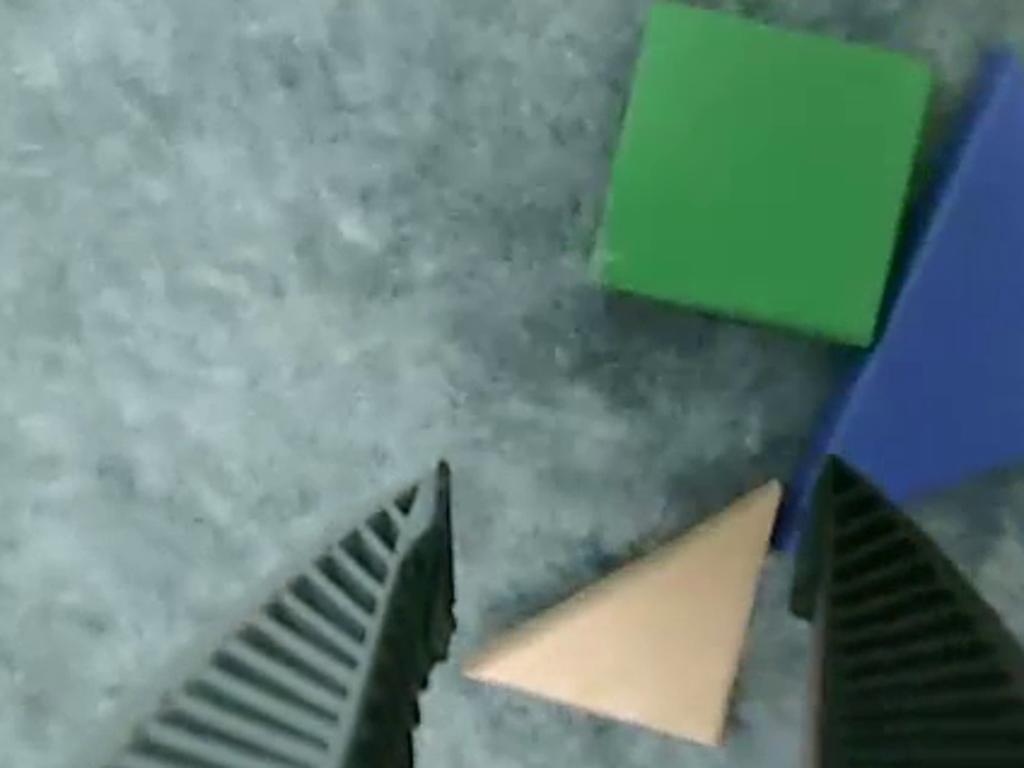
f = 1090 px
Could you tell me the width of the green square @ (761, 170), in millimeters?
Measured across, the green square @ (761, 170) comes to 36 mm.
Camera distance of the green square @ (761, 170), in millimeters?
The green square @ (761, 170) is at a depth of 131 mm.
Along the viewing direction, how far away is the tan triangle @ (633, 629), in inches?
The tan triangle @ (633, 629) sits 5.5 in from the camera.
